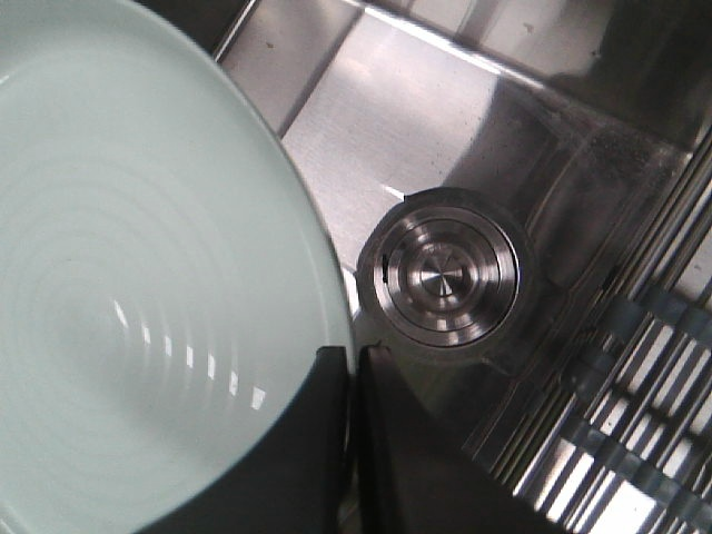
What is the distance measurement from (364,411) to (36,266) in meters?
0.117

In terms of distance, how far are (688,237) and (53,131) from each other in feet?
0.770

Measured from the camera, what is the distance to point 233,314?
0.142m

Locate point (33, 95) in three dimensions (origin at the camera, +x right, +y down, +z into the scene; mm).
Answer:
(-88, -42, 150)

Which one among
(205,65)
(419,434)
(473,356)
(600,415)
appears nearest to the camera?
(419,434)

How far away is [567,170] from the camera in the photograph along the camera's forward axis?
405mm

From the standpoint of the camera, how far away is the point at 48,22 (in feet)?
0.451

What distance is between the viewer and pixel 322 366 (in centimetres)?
10.4

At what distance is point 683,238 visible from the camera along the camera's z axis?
228 millimetres

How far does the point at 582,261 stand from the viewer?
39.4 cm

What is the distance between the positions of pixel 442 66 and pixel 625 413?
0.304 meters

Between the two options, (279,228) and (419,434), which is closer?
(419,434)

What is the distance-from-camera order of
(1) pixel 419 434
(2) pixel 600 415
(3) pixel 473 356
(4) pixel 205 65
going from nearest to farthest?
(1) pixel 419 434 → (4) pixel 205 65 → (2) pixel 600 415 → (3) pixel 473 356

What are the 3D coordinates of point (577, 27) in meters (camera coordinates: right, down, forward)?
(0.163, -0.164, 0.407)

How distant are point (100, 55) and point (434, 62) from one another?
1.147 feet

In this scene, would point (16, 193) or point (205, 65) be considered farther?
point (16, 193)

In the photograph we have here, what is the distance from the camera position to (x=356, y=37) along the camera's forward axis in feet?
1.541

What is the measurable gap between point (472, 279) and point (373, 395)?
33.6cm

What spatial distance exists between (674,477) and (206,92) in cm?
24.1

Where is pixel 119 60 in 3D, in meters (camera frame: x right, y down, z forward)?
(-0.059, -0.047, 0.137)

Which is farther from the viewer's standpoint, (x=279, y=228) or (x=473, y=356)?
(x=473, y=356)

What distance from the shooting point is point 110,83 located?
0.140 metres

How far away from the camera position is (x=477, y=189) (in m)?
0.423
